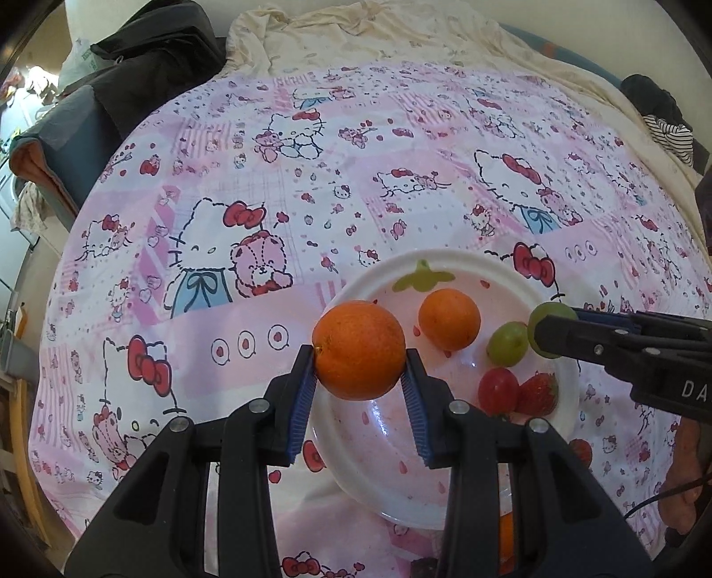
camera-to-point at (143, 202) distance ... 0.214 m
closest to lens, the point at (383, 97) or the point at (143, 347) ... The point at (143, 347)
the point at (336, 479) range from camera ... 0.122 m
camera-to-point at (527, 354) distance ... 0.182 m
